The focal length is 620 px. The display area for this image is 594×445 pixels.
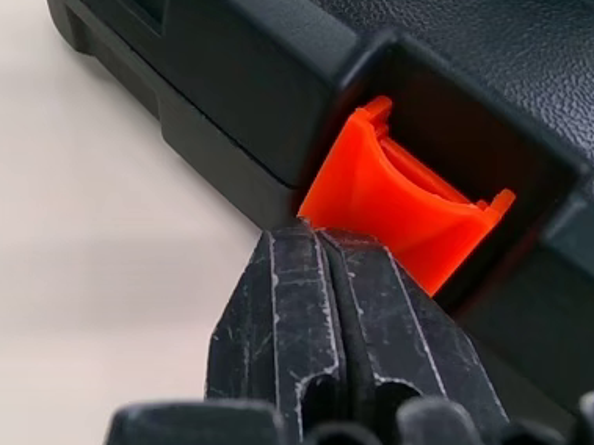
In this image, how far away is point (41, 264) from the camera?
0.125m

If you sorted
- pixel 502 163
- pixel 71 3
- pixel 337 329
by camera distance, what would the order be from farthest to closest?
pixel 71 3
pixel 502 163
pixel 337 329

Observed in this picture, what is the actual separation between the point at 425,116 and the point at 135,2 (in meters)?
0.062

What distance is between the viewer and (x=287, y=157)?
0.107 metres

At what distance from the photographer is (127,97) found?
6.16 inches

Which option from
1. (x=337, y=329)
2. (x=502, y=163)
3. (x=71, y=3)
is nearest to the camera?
(x=337, y=329)

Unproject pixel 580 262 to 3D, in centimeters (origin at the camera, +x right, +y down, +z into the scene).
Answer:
(3.9, 0.5, 8.6)

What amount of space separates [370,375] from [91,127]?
111mm

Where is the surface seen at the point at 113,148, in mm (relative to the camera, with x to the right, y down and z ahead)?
(-44, -18, 147)

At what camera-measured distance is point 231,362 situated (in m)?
0.065

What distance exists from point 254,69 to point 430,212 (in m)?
0.037

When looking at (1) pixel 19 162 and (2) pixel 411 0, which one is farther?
(1) pixel 19 162

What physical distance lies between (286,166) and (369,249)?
2.5 centimetres

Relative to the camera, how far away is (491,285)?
9.6cm

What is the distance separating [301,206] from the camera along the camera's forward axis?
11.2 centimetres

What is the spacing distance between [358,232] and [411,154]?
15 millimetres

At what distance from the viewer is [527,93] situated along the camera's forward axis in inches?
3.76

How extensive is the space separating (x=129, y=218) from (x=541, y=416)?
0.091m

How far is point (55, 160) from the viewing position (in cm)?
14.1

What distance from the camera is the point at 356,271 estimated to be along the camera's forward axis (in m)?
0.084

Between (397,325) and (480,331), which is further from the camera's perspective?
(480,331)

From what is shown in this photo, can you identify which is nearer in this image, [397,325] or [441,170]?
[397,325]

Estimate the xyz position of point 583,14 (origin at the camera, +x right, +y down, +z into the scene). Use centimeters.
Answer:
(5.0, -3.7, 11.0)
